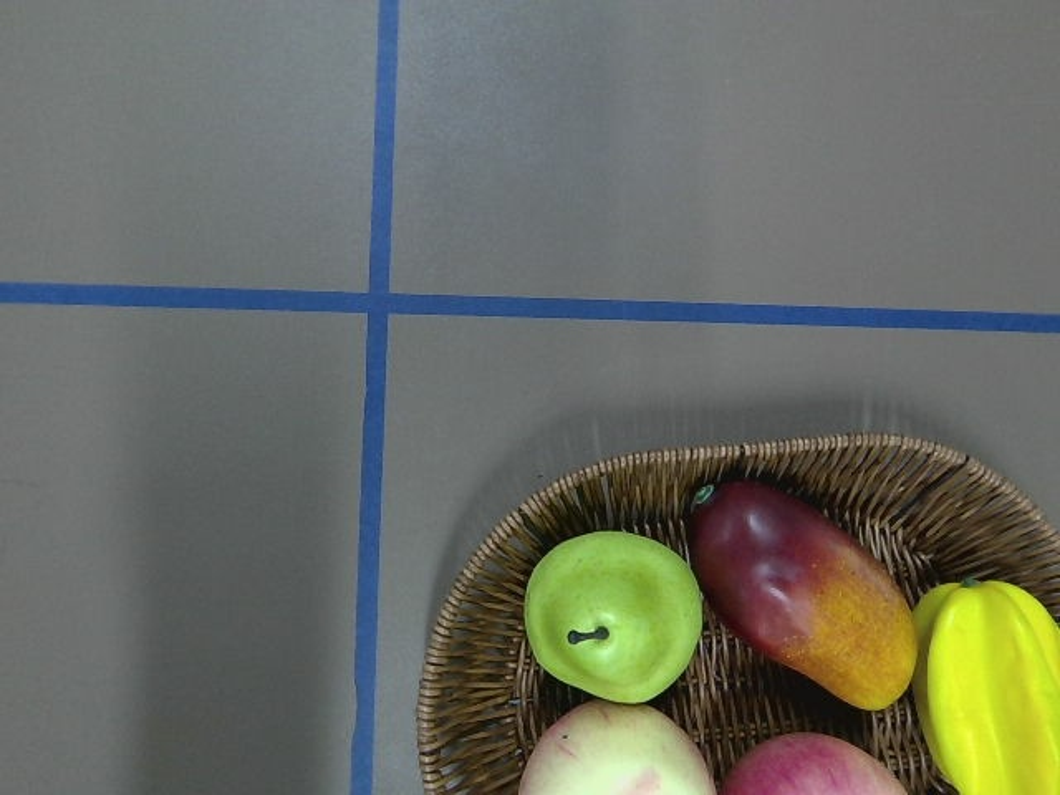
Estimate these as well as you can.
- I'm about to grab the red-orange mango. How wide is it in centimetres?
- It measures about 6.1cm.
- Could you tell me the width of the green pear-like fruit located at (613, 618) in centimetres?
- I'd say 7.4cm.
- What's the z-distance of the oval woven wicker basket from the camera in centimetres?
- About 34.3cm from the camera.
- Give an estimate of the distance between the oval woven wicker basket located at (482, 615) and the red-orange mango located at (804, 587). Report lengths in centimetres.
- Straight line: 13.8cm.
